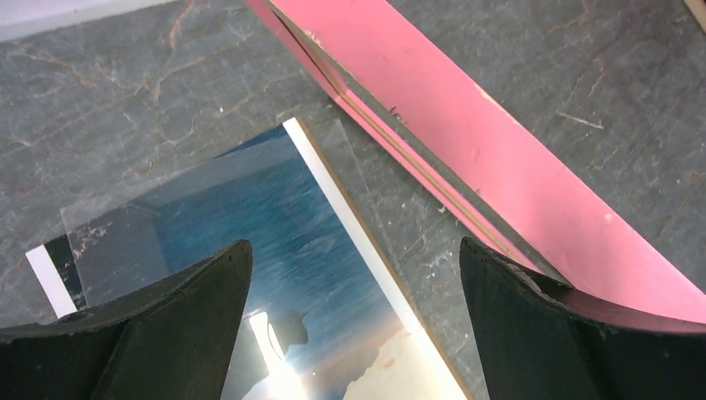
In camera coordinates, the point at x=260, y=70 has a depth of 422 millimetres.
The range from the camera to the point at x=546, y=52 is 483 millimetres.
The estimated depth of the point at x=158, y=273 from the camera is 361 millimetres.
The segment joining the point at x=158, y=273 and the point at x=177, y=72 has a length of 224 millimetres.
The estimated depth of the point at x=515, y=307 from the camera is 95 millimetres.
